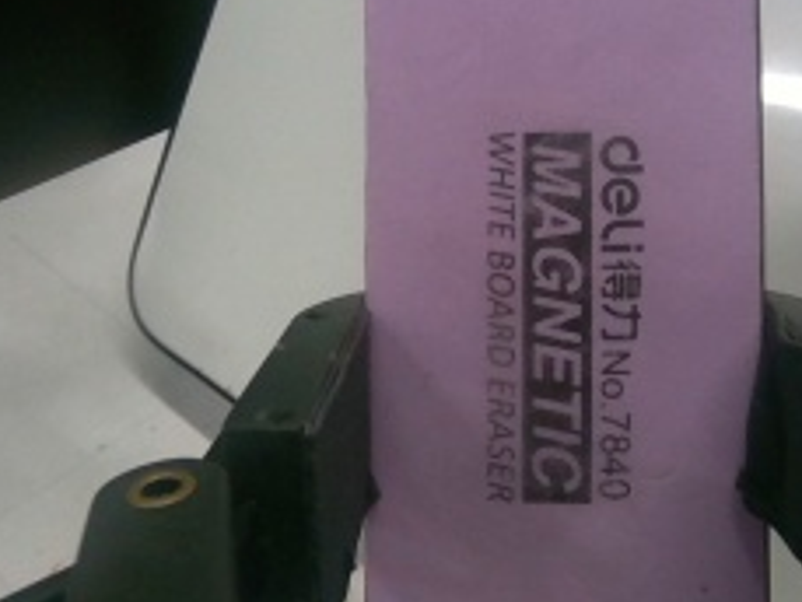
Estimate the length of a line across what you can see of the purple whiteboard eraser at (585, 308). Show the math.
Real size: about 4.4 cm
Edge pixels: (372, 308), (758, 308)
Size in the image = 758 - 372 = 386 px
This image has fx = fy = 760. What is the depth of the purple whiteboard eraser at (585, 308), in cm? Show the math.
Distance = focal length * real size / size in the image = 760 * 4.4 / 386 = 8.7 cm
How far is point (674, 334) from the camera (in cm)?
8.6
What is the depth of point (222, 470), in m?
0.066
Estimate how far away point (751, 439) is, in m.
0.087
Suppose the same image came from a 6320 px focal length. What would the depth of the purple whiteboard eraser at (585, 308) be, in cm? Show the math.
Distance = focal length * real size / size in the image = 6320 * 4.4 / 386 = 72.0 cm
